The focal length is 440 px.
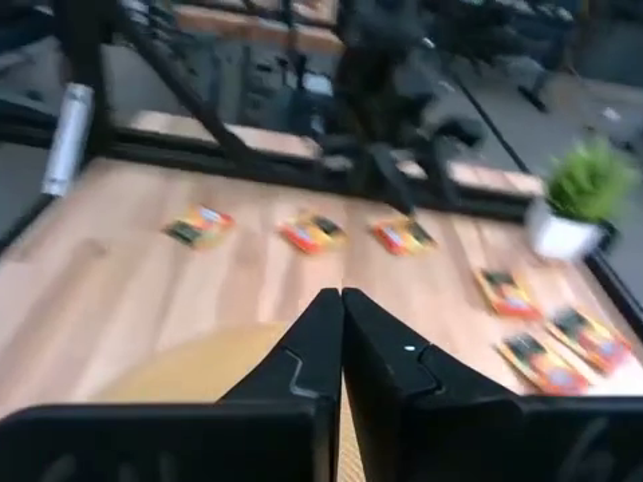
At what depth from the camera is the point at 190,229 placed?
0.54 m

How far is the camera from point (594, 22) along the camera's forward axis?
401.7 centimetres

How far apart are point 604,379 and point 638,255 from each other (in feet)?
8.32

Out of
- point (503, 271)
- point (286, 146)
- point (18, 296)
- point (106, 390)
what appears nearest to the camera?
point (106, 390)

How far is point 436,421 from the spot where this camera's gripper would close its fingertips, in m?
0.06

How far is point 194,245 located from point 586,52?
482.9 cm

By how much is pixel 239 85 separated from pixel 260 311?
131.9cm

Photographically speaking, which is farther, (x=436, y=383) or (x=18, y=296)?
(x=18, y=296)

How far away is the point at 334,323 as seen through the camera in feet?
0.28

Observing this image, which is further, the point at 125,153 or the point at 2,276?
the point at 125,153

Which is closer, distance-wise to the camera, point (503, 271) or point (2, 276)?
point (2, 276)

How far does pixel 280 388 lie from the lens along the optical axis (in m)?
0.06

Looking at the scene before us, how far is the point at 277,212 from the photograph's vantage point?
1.967 feet

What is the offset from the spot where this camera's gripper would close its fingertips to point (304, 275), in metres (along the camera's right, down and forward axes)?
(-0.027, 0.021, 0.399)

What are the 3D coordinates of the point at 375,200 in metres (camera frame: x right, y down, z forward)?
(0.082, -0.063, 0.671)

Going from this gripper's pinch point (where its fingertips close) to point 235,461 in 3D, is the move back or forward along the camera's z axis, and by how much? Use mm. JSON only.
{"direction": "back", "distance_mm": 73}

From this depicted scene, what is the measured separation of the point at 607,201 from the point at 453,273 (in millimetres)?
212

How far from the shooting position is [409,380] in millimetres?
63

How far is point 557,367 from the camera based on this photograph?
17.99 inches

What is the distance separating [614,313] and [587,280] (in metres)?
0.06

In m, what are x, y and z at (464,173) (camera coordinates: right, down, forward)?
(0.256, -0.122, 0.794)

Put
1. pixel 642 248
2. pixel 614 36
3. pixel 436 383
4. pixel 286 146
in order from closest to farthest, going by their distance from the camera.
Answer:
1. pixel 436 383
2. pixel 286 146
3. pixel 642 248
4. pixel 614 36

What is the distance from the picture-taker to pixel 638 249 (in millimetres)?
2547

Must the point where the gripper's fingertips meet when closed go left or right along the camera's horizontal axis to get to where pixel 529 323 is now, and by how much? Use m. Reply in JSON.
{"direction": "right", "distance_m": 0.234}

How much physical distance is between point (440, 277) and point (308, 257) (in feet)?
0.54

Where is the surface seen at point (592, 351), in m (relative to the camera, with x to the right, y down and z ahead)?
(0.298, 0.122, 0.485)

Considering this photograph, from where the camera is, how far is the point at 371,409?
77mm
